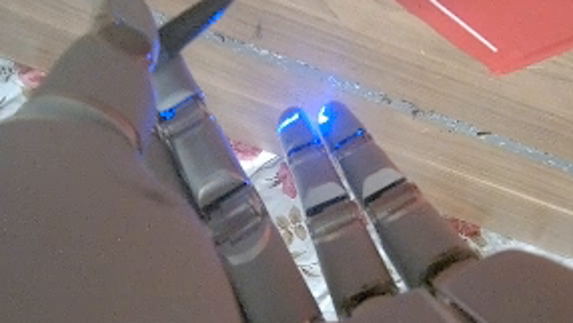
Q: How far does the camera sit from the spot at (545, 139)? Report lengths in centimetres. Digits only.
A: 34.6
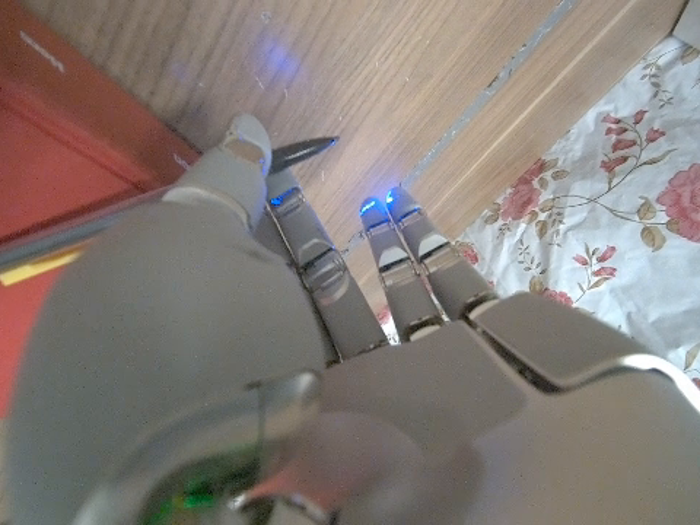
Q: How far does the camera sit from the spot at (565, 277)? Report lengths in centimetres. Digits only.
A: 43.4
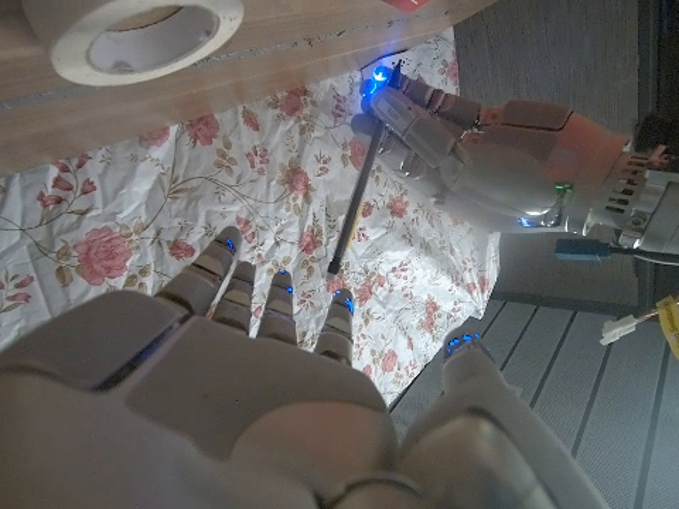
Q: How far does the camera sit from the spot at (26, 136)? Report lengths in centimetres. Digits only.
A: 30.0
